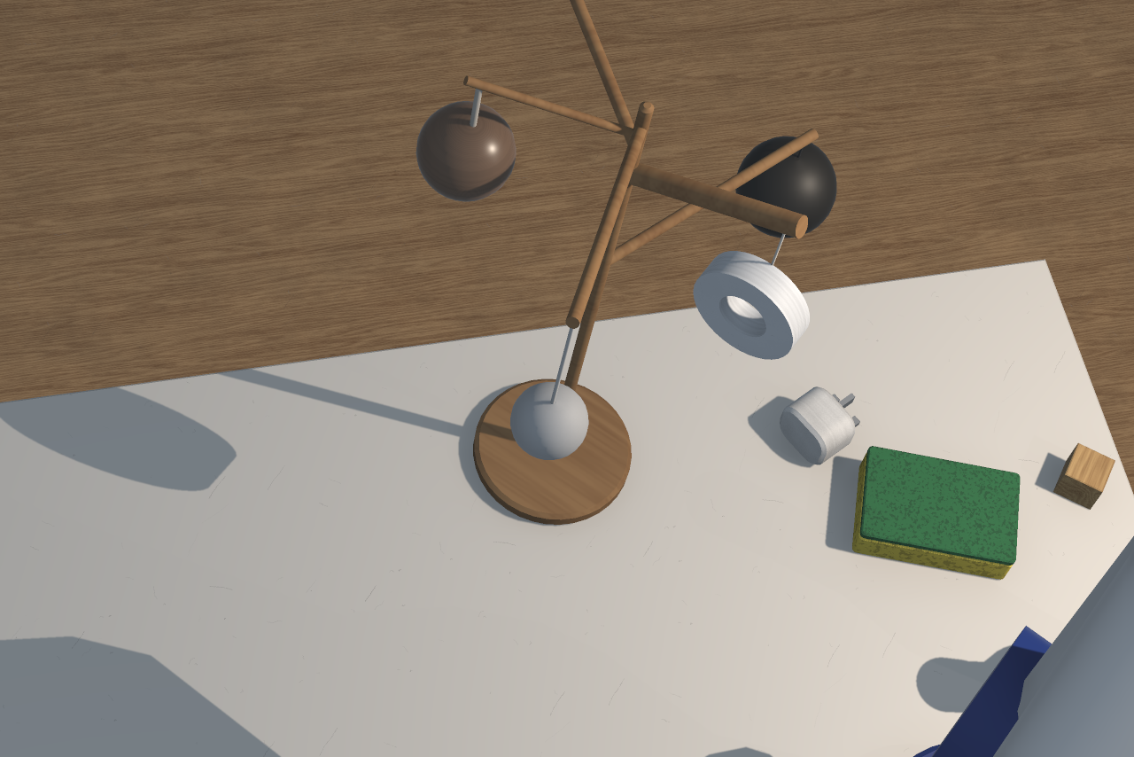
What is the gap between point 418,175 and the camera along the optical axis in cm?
288.6

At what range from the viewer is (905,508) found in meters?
1.697

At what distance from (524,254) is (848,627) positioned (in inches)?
48.71

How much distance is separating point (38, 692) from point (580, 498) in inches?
15.22

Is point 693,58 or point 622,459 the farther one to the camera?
point 693,58

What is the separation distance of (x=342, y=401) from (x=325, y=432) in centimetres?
2.7

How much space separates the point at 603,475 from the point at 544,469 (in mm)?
42

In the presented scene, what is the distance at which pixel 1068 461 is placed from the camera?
5.728 ft

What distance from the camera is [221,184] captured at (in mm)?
2843

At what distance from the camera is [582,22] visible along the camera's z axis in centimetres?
141.2

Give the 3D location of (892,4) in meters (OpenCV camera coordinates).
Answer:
(0.415, -0.476, 3.109)

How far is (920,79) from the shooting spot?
3.057 meters

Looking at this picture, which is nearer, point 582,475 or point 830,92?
point 582,475

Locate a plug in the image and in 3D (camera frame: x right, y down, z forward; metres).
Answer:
[819, 425], at (0.177, 0.033, 1.711)

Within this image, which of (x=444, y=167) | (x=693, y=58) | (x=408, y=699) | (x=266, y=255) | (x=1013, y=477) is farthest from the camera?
(x=693, y=58)

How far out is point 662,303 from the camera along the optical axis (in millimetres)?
2844

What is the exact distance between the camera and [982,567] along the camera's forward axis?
1700 mm

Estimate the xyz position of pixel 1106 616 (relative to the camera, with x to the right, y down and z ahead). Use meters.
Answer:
(0.259, 0.114, 1.170)
